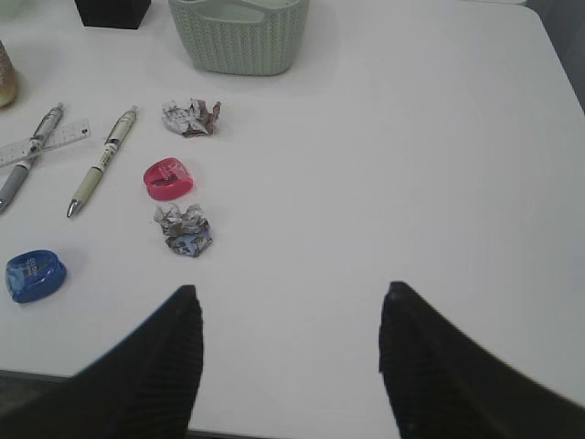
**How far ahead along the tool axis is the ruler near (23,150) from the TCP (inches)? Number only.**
12.8

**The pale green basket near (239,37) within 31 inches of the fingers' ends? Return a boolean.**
True

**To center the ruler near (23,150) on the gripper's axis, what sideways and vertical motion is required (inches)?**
left: 9.9, then down: 2.5

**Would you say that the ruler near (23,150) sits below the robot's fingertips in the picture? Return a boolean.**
False

